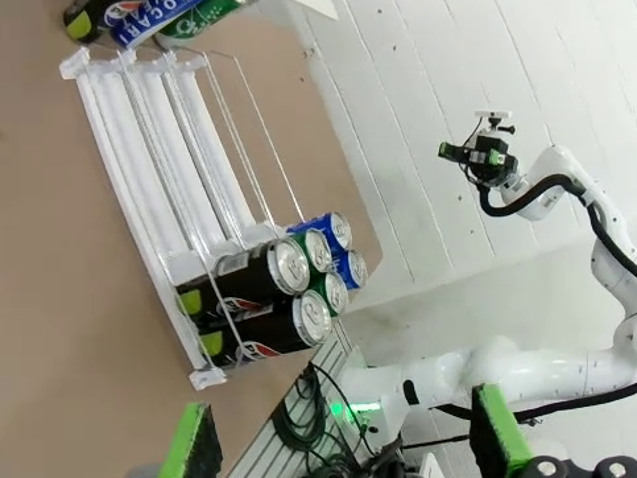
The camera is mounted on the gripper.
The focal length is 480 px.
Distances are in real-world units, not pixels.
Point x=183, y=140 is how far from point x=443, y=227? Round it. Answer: Around 1.6 metres, point to point.
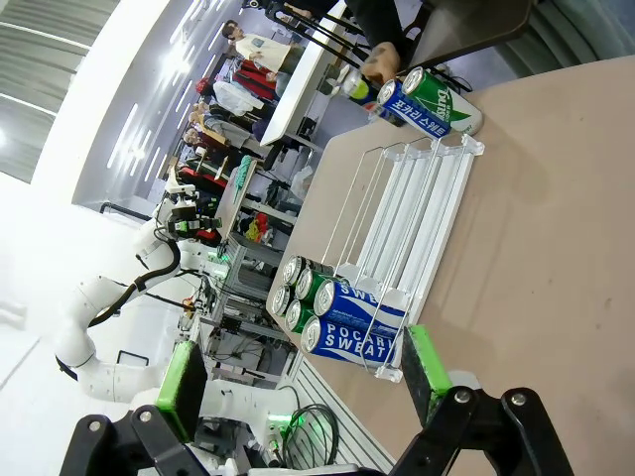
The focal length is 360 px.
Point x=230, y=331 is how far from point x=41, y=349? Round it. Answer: Around 2.3 metres, point to point.
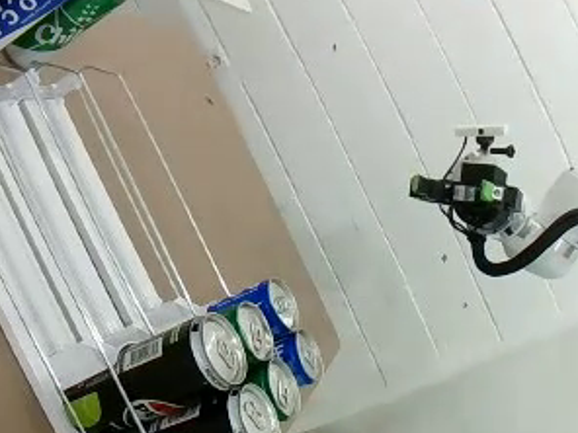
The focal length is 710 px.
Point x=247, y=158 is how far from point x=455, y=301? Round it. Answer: Around 1.1 metres, point to point.
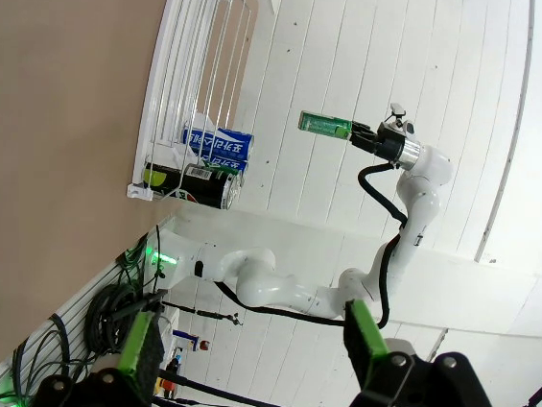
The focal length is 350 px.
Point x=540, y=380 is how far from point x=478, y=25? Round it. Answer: Around 3.3 metres, point to point.
